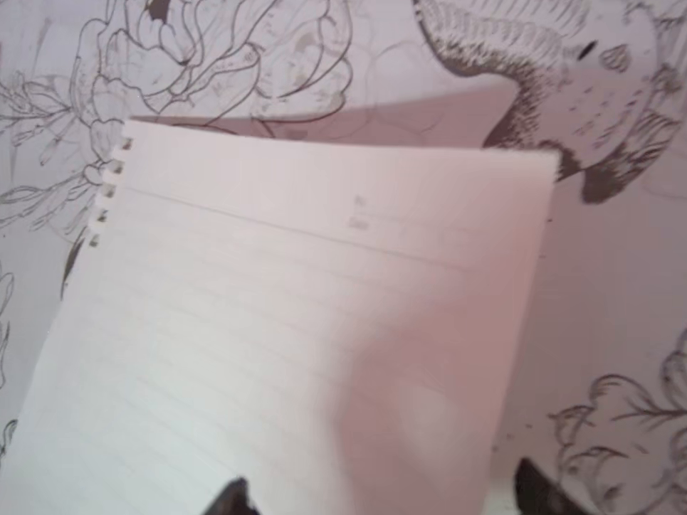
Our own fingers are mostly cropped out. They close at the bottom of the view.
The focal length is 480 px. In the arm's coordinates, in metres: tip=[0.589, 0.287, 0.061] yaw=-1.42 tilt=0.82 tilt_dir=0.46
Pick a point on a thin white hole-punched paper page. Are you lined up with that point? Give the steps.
Thin white hole-punched paper page: pixel (282, 340)
Spot straight below the gripper: (435, 479)
Error right in the image ≈ -0.049 m
Error up in the image ≈ 0.037 m
Image right, in the arm's axes = (cos(yaw), sin(yaw)) = (cos(-1.42), sin(-1.42)) = (0.150, -0.989)
Image up, in the arm's axes = (-sin(yaw), cos(yaw)) = (0.989, 0.150)
Move = error right × image right + error up × image up = -0.049 × (0.150, -0.989) + 0.037 × (0.989, 0.150) = (0.029, 0.054) m
New position = tip + move = (0.589, 0.287) + (0.029, 0.054) = (0.618, 0.341) m
Length of the move = √(0.029² + 0.054²) = 0.061 m
Lined up (within 0.02 m)? 0.061 ≥ 0.02, so no
